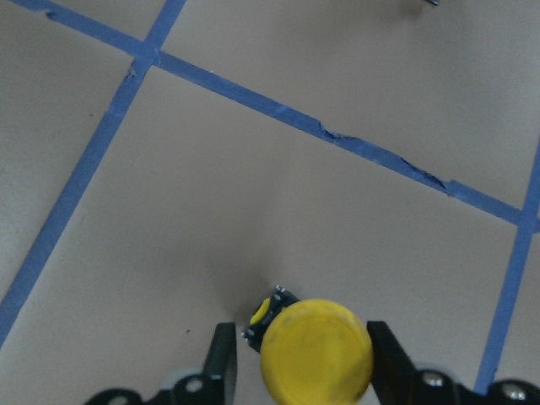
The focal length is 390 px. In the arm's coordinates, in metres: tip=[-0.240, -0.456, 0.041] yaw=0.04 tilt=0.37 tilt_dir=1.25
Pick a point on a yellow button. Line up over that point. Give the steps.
Yellow button: at (316, 349)
Spot straight below the gripper: (300, 343)
Gap right in the image ≈ 0.001 m
Gap up in the image ≈ 0.001 m
Image right, in the arm's axes = (cos(yaw), sin(yaw)) = (cos(0.04), sin(0.04)) = (0.999, 0.040)
Image up, in the arm's axes = (-sin(yaw), cos(yaw)) = (-0.040, 0.999)
Move = gap right * image right + gap up * image up = 0.001 * (0.999, 0.040) + 0.001 * (-0.040, 0.999) = (0.001, 0.001) m
Target = tip + move = (-0.240, -0.456) + (0.001, 0.001) = (-0.239, -0.455) m
Length of the move = sqrt(0.001^2 + 0.001^2) = 0.001 m
Lined up to begin with (within 0.02 m)? 0.001 < 0.02, so yes
